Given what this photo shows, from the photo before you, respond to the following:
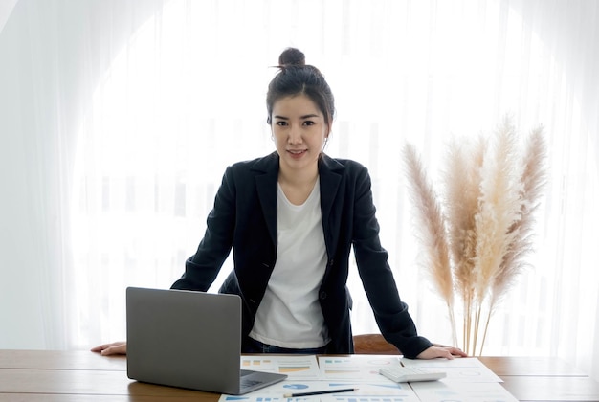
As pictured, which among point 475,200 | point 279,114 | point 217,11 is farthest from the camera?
point 217,11

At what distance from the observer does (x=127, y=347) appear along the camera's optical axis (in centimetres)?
152

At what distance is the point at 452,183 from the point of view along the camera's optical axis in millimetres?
2594

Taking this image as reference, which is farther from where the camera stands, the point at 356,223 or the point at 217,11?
the point at 217,11

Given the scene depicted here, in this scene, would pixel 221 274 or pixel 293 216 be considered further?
pixel 221 274

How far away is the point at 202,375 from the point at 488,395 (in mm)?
683

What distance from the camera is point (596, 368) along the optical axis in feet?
11.1

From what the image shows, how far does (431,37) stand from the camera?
3.23 meters

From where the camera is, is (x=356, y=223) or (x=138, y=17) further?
(x=138, y=17)

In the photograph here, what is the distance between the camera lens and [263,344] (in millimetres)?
1910

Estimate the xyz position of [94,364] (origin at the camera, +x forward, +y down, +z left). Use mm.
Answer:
(1696, 449, 565)

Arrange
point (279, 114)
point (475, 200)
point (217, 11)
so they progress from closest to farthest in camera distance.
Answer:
point (279, 114) < point (475, 200) < point (217, 11)

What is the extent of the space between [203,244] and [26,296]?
6.30 feet

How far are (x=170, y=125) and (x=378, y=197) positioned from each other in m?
1.18

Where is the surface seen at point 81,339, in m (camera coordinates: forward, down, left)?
(3.40, 0.76, 1.20)

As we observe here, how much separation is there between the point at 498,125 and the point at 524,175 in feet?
0.77

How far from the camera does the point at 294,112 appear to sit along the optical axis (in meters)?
1.83

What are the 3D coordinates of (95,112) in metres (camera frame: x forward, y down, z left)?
(3.27, -0.47, 1.08)

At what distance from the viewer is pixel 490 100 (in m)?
3.29

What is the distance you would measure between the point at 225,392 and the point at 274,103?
88cm

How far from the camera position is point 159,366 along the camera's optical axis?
1496 millimetres

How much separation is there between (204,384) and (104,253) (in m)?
2.09

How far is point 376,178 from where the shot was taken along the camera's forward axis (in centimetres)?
332
